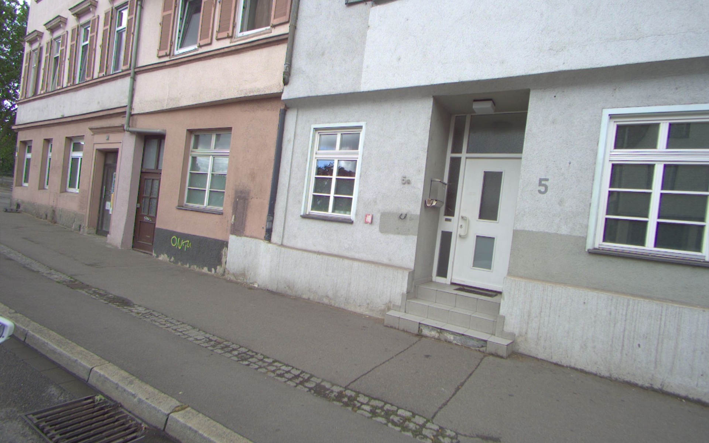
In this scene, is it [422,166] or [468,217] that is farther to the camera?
[468,217]

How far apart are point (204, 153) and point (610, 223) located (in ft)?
26.1

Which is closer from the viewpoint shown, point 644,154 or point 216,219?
point 644,154

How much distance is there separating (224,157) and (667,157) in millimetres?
7716

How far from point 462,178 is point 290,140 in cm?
354

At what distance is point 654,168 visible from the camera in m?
4.28

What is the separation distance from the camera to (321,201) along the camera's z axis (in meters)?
7.06

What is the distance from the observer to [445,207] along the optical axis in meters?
6.33

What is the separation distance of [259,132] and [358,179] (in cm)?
254

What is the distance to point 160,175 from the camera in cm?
960

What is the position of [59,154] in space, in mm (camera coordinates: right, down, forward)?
(-10357, -2606, 12730)

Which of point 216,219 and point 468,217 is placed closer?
point 468,217

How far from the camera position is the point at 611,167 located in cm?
445

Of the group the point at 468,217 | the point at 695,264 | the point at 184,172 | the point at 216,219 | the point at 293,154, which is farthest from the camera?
the point at 184,172

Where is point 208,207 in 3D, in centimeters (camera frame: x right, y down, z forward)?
(-342, -54, 842)

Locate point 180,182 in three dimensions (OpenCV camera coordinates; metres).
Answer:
(-4.21, -1.13, 8.72)

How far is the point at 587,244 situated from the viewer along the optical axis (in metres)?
4.46

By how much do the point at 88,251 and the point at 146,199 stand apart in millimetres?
1886

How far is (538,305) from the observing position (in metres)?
4.56

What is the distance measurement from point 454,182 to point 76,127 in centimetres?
1230

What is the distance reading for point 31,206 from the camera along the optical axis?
46.1 ft

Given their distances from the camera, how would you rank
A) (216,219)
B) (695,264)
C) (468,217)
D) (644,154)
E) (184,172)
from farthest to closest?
1. (184,172)
2. (216,219)
3. (468,217)
4. (644,154)
5. (695,264)

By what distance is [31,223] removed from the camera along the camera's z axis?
12.0 m
